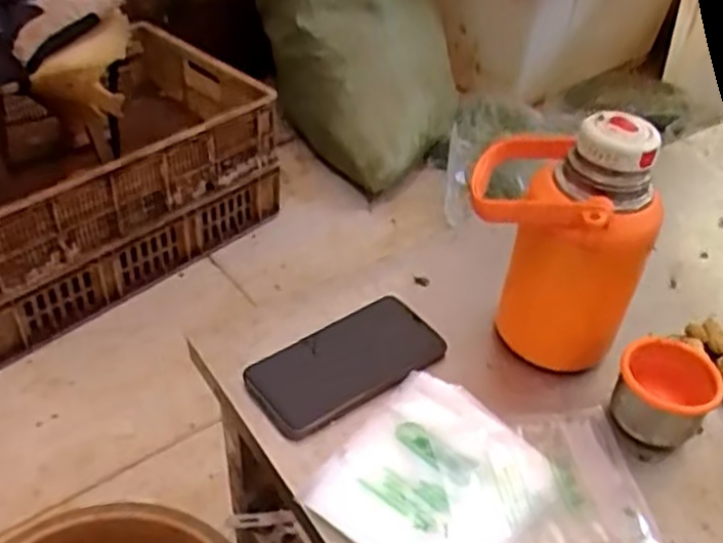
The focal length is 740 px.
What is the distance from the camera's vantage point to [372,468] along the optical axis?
510mm

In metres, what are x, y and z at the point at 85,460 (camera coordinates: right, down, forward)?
(-0.402, 0.275, 1.083)

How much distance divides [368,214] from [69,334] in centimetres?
66.0

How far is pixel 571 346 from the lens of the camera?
0.583 meters

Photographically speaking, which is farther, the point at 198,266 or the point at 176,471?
the point at 198,266

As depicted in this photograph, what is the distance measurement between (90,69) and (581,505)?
96.0 centimetres

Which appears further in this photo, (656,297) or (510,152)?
(656,297)

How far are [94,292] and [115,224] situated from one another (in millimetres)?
123

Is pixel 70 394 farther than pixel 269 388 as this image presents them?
Yes

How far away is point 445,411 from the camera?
0.548 m

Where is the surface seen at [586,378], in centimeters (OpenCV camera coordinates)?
(18.5, 8.8, 61.1)

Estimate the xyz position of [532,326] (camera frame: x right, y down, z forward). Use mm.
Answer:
(134, 43, 586)

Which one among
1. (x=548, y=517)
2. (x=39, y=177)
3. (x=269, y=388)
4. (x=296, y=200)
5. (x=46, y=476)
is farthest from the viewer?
(x=296, y=200)

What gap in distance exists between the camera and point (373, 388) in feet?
1.891

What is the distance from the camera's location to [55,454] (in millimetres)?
1091

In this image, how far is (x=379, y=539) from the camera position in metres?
0.462

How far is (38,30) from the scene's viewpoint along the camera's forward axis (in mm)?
1032

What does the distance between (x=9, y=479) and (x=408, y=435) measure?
757 millimetres

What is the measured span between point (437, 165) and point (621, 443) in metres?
1.217

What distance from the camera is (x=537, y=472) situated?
523 millimetres

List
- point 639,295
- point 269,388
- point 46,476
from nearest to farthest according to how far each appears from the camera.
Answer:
point 269,388
point 639,295
point 46,476

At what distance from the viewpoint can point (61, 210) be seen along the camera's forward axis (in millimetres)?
1149

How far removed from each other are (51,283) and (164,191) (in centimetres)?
23.3
